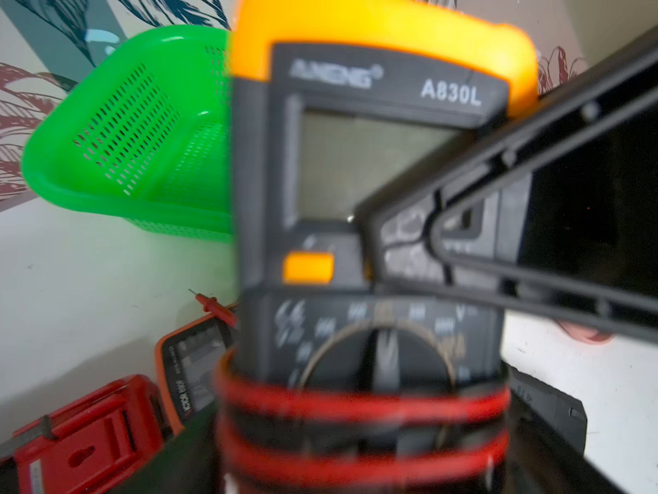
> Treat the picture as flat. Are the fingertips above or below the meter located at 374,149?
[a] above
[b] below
b
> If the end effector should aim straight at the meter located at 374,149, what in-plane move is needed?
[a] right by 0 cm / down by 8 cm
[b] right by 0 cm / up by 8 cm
b
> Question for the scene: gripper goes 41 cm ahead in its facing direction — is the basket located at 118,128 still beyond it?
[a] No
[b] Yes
a
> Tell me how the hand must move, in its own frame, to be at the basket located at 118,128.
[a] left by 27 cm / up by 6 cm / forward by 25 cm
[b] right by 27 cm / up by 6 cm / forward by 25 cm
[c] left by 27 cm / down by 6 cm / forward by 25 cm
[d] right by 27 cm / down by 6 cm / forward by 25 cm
a
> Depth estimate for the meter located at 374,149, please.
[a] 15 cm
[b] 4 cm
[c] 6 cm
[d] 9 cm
c
